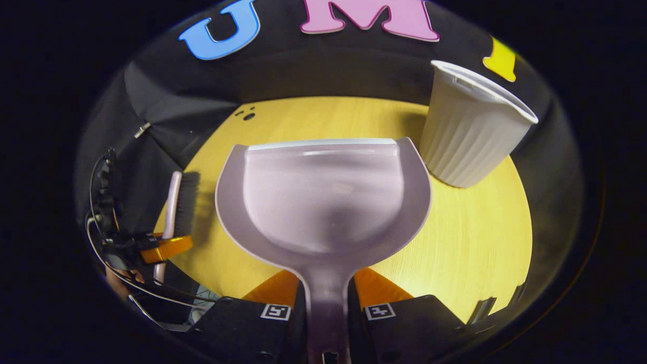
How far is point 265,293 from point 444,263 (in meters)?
0.236

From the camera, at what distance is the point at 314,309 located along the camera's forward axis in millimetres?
78

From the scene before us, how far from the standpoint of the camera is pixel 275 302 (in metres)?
0.071

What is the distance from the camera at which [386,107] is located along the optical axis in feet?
1.224

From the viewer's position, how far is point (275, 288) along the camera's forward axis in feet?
0.290

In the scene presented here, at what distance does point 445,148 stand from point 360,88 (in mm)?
296

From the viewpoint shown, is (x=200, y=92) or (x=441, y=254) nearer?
(x=441, y=254)

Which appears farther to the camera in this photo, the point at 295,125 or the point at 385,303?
the point at 295,125

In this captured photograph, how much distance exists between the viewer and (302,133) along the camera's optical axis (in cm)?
35.9

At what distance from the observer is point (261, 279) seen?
20.4 centimetres

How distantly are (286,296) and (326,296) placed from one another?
27 mm

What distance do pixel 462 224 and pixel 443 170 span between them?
0.105 m

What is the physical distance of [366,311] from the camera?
58mm

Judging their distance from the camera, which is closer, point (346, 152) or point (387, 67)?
point (346, 152)

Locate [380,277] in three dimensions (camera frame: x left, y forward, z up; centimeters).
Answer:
(-4.1, 9.9, -7.8)

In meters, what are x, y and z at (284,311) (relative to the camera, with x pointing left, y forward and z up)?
(0.020, 0.059, -0.072)

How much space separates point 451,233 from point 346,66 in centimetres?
42.7

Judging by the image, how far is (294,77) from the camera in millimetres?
359

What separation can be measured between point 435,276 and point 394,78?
17.77 inches

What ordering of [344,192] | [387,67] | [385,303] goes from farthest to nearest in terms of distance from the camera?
1. [387,67]
2. [344,192]
3. [385,303]

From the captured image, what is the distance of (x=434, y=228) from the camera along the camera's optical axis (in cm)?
20.3

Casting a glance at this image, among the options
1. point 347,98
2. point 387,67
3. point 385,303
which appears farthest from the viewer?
point 347,98

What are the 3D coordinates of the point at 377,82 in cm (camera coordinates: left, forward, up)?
(-12.9, 33.5, 27.9)
